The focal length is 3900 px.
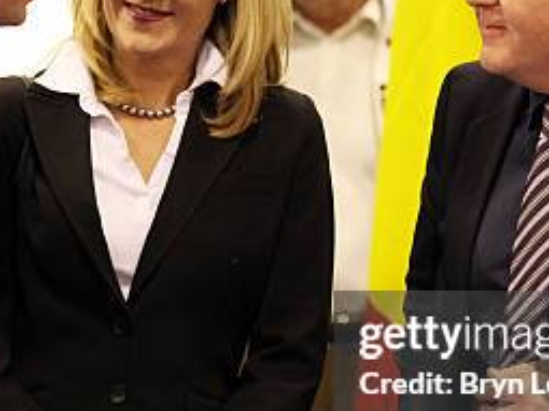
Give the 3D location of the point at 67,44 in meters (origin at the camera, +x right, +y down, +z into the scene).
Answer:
(-0.28, -0.22, 5.35)

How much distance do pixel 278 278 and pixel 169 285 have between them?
202 mm

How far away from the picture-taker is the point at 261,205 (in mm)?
5184

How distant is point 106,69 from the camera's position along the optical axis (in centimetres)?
531

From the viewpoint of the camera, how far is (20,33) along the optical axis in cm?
1083

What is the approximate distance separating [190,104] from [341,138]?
2.49 metres

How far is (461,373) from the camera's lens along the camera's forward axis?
516cm

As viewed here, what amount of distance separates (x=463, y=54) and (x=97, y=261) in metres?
1.89

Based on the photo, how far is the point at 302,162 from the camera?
17.3ft

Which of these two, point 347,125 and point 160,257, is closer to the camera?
point 160,257

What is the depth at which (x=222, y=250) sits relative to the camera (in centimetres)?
511

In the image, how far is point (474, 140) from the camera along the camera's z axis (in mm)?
5188

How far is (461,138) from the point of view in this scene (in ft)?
17.2

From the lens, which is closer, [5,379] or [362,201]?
[5,379]

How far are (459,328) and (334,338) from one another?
218 centimetres

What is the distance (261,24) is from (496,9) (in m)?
0.45

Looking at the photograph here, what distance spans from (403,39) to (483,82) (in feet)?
5.14

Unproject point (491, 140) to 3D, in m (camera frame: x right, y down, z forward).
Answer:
(0.29, -0.08, 5.13)

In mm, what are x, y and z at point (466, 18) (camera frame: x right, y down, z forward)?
(335, -327, 6823)

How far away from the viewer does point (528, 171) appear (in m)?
4.98

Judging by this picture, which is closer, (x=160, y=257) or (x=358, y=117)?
(x=160, y=257)
